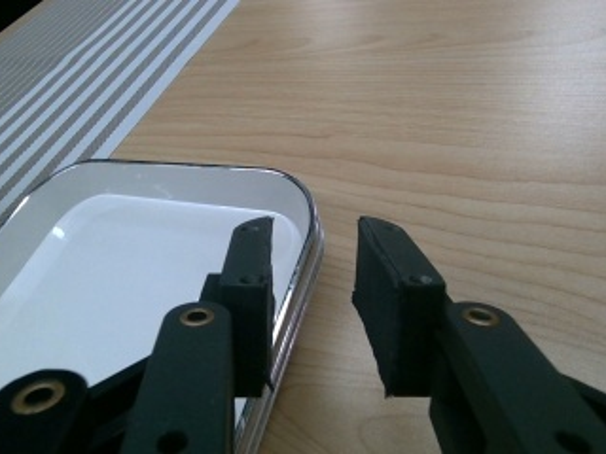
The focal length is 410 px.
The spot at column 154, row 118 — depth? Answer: 26.8 cm
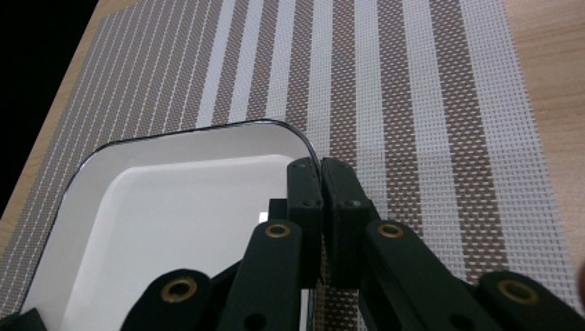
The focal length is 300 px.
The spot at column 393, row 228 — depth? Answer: 7.0 cm
